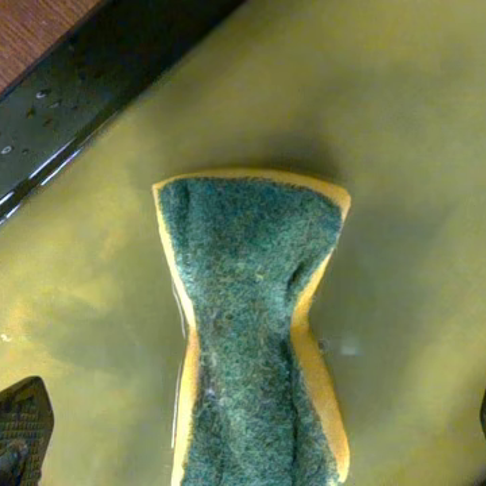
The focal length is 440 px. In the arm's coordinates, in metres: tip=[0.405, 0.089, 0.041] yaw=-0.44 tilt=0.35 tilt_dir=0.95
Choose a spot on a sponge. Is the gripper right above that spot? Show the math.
Sponge: at (249, 222)
Going straight down, the gripper lands at: (260, 360)
Offset right in the image ~ -0.003 m
Offset up in the image ~ 0.037 m
Image right, in the arm's axes = (cos(yaw), sin(yaw)) = (cos(-0.44), sin(-0.44)) = (0.905, -0.426)
Image up, in the arm's axes = (-sin(yaw), cos(yaw)) = (0.426, 0.905)
Move = offset right * image right + offset up * image up = -0.003 * (0.905, -0.426) + 0.037 * (0.426, 0.905) = (0.013, 0.035) m
New position = tip + move = (0.405, 0.089) + (0.013, 0.035) = (0.418, 0.124) m
Distance to move = sqrt(0.013**2 + 0.035**2) = 0.037 m
Lined up (within 0.02 m)? 0.037 >= 0.02, so no
